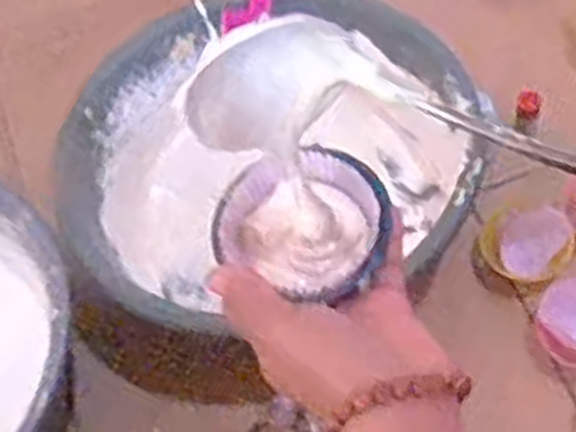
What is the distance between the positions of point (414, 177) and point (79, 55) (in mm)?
482

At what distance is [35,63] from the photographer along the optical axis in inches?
45.26

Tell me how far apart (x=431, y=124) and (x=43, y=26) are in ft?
1.761

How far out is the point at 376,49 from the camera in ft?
2.802

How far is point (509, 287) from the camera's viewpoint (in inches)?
31.31

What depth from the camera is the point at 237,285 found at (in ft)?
1.324

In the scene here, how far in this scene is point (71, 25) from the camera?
1.178 metres

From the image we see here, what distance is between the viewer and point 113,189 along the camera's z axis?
2.832 feet

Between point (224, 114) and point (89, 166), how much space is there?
49.4 cm

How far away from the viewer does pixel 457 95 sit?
2.570 feet

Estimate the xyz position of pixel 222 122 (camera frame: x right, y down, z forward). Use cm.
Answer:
(-2.3, -3.5, 35.9)

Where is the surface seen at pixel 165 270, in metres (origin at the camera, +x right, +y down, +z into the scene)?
(-0.107, 0.051, 0.859)

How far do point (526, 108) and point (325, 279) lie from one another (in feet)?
1.610

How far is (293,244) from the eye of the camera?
44.5 centimetres

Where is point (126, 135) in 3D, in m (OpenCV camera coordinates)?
(-0.142, -0.072, 0.878)

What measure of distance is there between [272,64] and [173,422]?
1.788 feet

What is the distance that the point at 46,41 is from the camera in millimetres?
1170
